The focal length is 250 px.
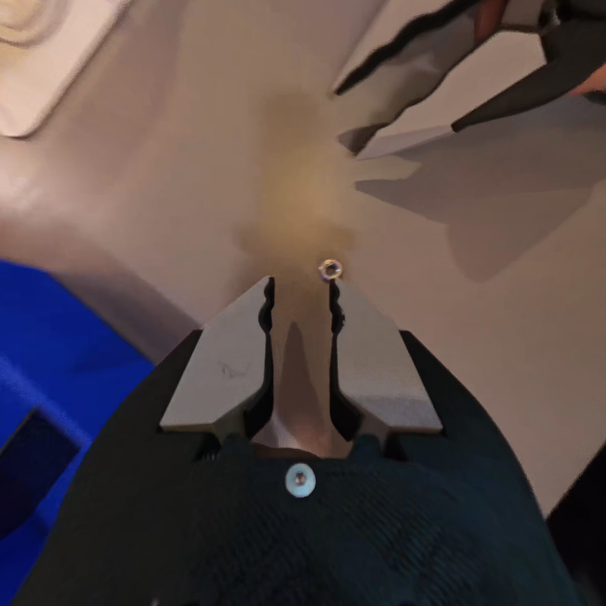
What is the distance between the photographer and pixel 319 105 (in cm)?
21.7

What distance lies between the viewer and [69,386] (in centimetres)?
13.5

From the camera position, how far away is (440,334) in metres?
0.20

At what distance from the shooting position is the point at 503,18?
0.14 m

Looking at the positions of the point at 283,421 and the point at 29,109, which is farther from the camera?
the point at 29,109

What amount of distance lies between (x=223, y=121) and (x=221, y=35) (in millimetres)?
79

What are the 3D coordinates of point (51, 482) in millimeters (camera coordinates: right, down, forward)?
(-218, 156, 220)

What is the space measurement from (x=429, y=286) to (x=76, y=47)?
1.265 feet

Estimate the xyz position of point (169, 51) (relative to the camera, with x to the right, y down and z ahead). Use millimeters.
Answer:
(-121, -228, 231)

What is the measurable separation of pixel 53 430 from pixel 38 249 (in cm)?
16.9

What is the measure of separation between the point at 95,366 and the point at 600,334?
0.36 m

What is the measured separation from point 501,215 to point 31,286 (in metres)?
0.37

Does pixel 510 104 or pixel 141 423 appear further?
pixel 510 104

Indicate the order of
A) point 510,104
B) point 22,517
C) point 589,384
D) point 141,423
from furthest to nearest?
point 22,517
point 589,384
point 510,104
point 141,423

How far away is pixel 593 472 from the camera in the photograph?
0.26 meters

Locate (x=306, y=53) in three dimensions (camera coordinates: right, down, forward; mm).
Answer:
(3, -215, 219)

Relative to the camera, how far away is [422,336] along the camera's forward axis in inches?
7.98

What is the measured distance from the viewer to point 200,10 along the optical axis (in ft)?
0.75

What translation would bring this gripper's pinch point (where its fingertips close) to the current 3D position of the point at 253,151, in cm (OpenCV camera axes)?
(-4.3, -11.8, 6.9)

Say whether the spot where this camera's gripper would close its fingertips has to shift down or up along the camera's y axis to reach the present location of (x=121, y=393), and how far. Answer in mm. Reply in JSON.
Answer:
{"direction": "down", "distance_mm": 71}

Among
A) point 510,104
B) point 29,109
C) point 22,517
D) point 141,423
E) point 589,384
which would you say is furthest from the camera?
point 29,109

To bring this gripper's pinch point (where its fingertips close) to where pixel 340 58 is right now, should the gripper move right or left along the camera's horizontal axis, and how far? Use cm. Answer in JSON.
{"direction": "right", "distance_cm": 3.2}

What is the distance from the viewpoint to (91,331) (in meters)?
0.20

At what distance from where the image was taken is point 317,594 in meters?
0.04

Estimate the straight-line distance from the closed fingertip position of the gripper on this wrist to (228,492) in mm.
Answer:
117

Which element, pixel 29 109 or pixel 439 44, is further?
pixel 29 109

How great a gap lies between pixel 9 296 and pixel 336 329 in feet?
0.70
